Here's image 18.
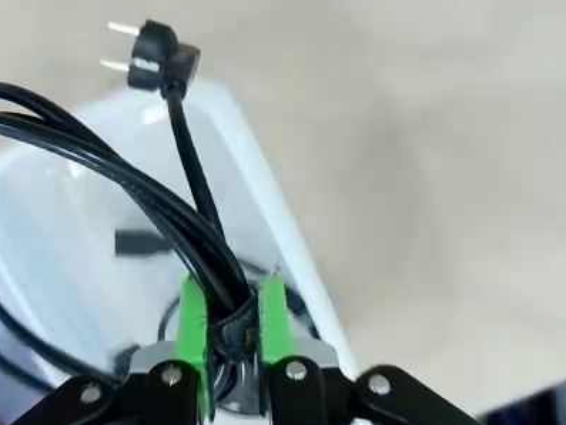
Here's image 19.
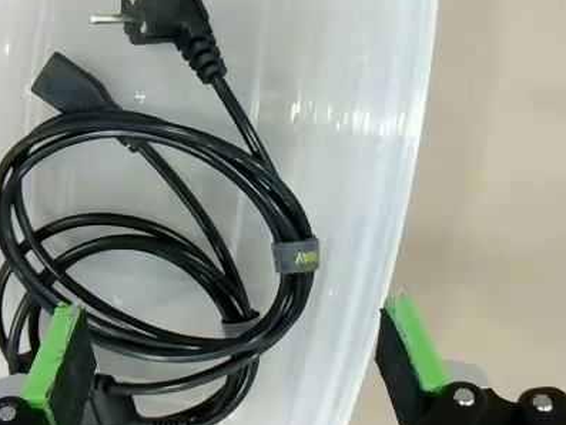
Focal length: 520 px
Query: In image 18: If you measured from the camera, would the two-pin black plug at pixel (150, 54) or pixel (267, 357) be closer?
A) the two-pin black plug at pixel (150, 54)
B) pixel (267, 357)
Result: B)
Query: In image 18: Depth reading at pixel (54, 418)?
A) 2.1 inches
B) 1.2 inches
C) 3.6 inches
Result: C)
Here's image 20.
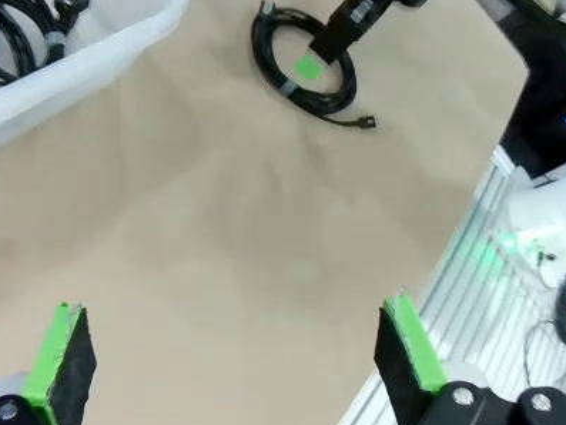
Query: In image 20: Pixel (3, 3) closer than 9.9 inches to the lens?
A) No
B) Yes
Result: A)
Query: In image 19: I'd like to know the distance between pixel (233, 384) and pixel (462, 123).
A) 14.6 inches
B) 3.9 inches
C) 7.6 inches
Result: C)
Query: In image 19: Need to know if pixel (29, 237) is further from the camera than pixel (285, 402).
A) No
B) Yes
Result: A)
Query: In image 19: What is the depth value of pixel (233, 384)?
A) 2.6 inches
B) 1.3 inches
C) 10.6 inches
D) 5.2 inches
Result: C)
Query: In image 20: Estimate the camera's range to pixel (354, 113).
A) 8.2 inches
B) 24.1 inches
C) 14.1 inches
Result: B)
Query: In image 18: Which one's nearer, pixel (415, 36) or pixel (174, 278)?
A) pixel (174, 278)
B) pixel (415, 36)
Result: B)
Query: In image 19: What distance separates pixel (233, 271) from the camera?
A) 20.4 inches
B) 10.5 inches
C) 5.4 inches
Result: B)
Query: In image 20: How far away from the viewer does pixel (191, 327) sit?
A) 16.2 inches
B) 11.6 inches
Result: A)
